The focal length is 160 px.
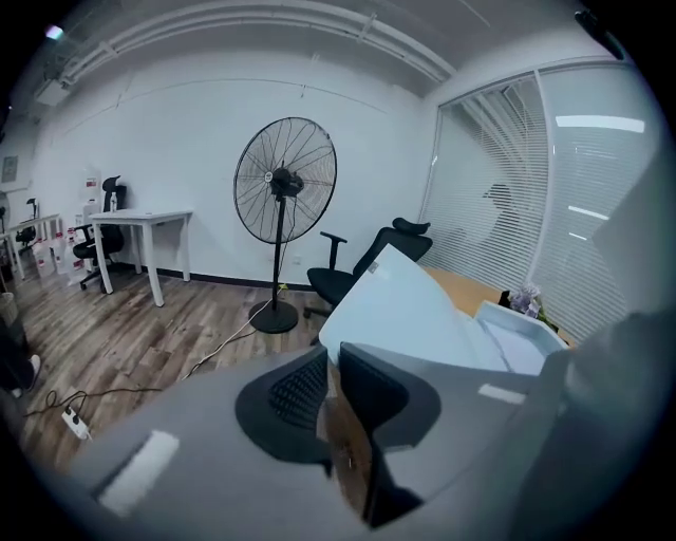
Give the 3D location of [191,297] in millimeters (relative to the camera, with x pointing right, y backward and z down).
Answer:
(-1352, -1202, 294)

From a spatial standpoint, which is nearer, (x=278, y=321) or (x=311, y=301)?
(x=278, y=321)

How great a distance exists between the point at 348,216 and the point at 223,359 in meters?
1.53

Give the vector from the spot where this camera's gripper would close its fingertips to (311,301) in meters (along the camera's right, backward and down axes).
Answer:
(-0.236, -1.472, 0.303)

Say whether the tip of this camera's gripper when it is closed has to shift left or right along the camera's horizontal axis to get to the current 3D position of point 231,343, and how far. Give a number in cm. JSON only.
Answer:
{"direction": "left", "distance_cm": 69.8}

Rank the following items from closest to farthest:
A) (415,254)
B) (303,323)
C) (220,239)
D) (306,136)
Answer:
(306,136)
(415,254)
(303,323)
(220,239)

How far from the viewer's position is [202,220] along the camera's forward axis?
50.56 inches

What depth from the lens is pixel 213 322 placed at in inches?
40.38

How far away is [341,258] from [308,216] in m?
0.75

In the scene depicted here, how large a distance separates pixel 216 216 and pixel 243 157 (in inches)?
32.76

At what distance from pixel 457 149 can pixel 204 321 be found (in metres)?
2.60

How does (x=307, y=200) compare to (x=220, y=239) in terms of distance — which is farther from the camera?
(x=220, y=239)

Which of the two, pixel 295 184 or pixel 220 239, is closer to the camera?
pixel 295 184

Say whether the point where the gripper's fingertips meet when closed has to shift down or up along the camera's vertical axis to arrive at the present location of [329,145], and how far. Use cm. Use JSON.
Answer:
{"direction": "up", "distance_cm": 76.9}

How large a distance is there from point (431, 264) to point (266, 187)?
1.46 m

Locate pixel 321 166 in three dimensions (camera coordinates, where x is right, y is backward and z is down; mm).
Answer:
(-71, -866, -610)

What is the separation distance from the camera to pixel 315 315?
4.586ft

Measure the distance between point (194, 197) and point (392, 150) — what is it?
6.637 feet

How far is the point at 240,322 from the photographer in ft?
3.65

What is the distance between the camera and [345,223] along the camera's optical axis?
1526 mm

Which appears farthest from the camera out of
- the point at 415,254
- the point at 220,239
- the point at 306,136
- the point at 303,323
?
the point at 220,239

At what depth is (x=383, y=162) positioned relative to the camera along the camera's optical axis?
1.37 metres

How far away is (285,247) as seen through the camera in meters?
1.55

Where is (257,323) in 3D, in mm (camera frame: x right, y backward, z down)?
(-585, -1111, 439)

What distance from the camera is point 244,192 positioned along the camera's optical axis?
0.85 m

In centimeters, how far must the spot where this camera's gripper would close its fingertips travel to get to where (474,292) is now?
73.1

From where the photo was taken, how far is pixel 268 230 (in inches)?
38.92
